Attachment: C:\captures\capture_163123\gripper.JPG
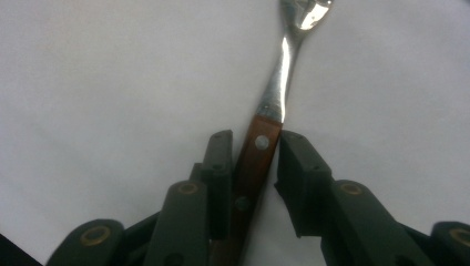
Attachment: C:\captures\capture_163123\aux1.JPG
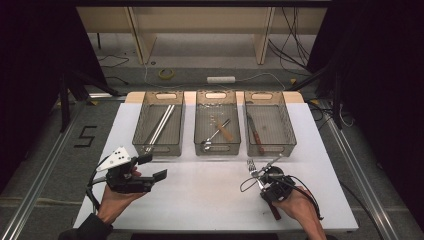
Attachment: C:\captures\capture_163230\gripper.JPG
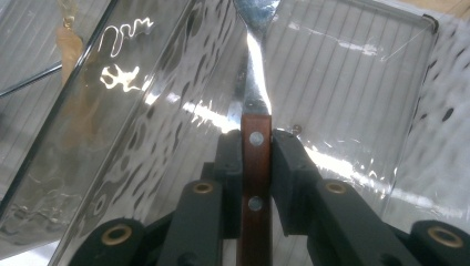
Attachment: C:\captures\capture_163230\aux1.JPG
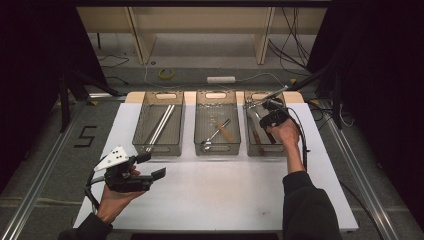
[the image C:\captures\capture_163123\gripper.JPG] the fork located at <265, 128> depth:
9 centimetres.
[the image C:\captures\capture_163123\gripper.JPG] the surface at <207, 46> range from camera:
11 centimetres.
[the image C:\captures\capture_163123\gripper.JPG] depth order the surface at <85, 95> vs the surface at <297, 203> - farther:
The surface at <85, 95>.
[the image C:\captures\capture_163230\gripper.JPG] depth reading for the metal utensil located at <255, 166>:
9 centimetres.
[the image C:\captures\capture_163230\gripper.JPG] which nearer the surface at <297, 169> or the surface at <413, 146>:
The surface at <297, 169>.
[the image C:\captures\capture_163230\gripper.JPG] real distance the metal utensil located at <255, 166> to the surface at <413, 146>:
13 centimetres.
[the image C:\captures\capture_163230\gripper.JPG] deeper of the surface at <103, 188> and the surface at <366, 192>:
The surface at <366, 192>.
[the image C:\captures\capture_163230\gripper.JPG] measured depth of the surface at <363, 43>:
19 centimetres.
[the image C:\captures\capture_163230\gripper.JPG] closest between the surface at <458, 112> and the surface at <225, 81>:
The surface at <458, 112>.
